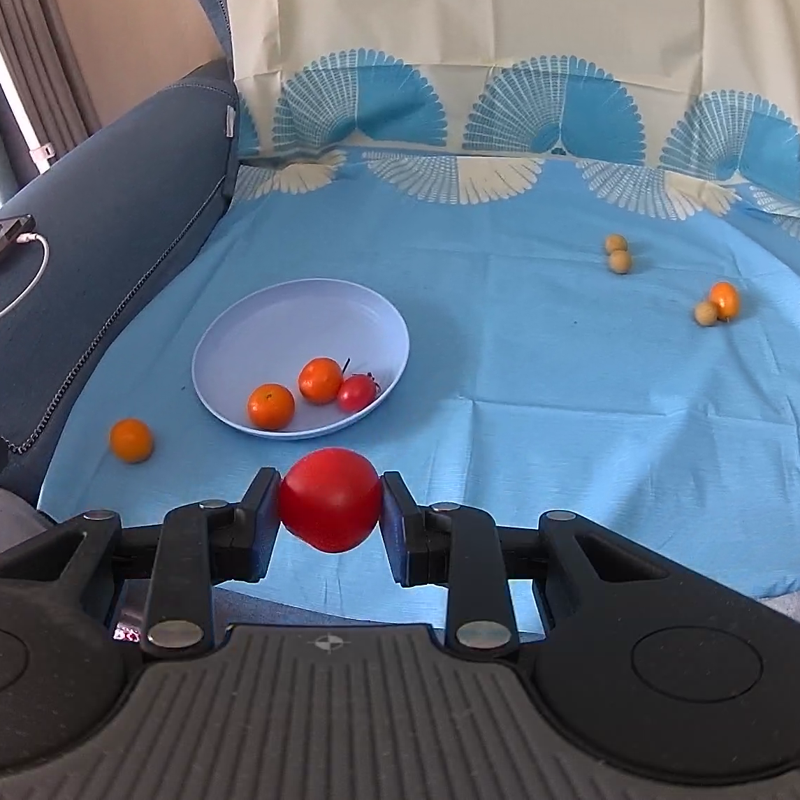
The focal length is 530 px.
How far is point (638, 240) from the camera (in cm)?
53.6
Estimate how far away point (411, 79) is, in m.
0.65
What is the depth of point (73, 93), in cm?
96.2
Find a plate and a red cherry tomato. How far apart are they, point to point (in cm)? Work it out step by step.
Plate: pixel (272, 331), depth ≈ 51.1 cm
Red cherry tomato: pixel (330, 495), depth ≈ 12.4 cm
Difference in the image plane ≈ 8.3 cm
Depth difference = 51.1 - 12.4 = 38.7 cm
Distance = sqrt(difference in the image plane^2 + depth difference^2) = sqrt(8.3^2 + 38.7^2) = 39.6 cm
